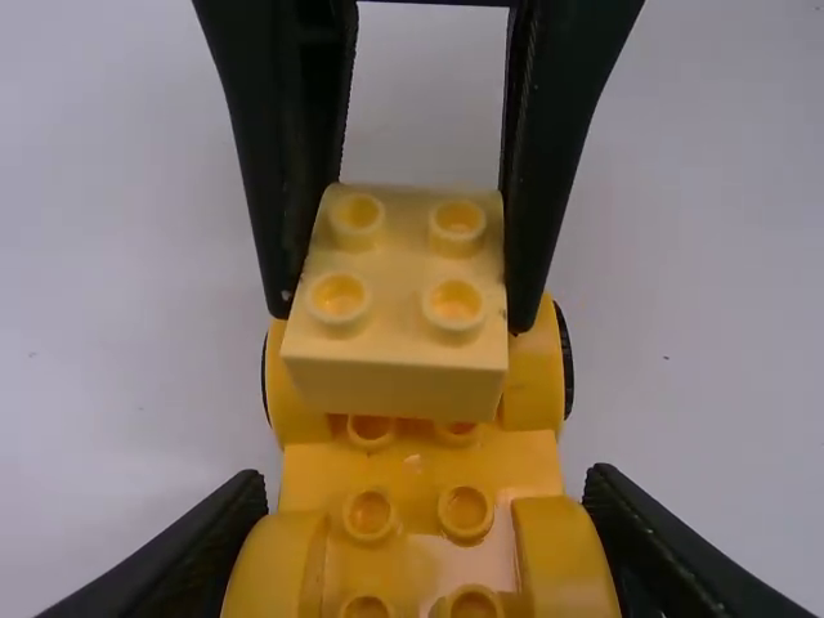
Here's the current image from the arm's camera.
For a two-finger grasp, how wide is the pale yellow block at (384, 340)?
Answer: Measured across, the pale yellow block at (384, 340) comes to 31 mm.
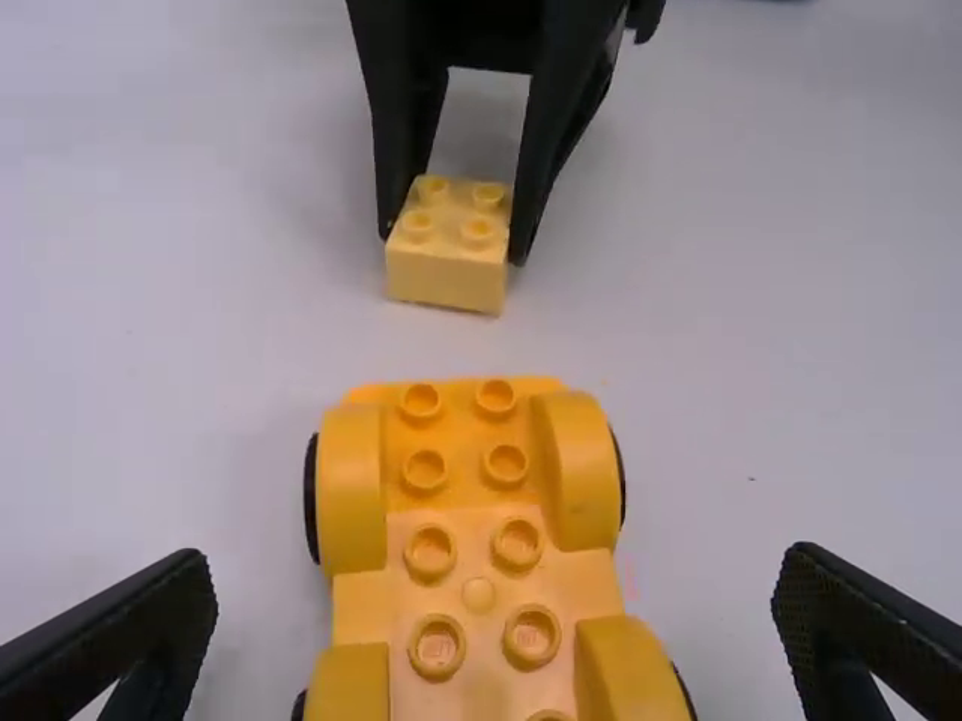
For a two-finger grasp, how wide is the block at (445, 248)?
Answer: Measured across, the block at (445, 248) comes to 32 mm.
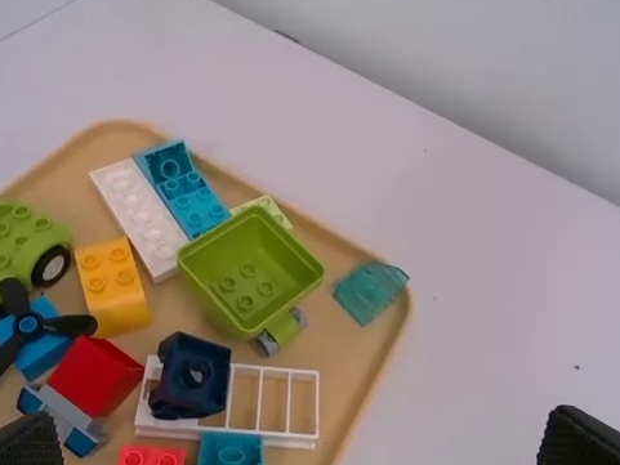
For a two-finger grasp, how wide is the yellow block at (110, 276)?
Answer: Measured across, the yellow block at (110, 276) comes to 32 mm.
